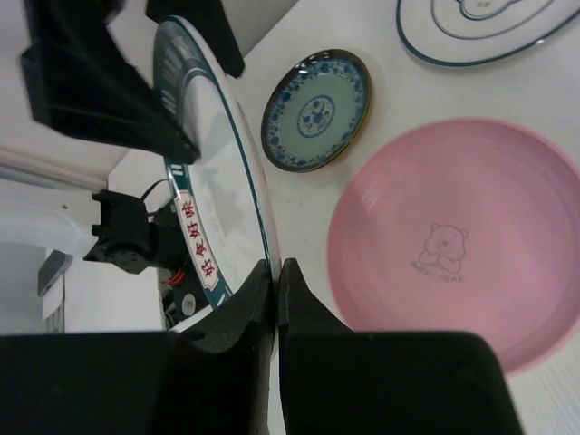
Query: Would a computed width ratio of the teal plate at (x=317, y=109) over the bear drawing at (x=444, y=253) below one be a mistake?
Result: yes
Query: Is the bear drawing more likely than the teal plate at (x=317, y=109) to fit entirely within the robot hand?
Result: yes
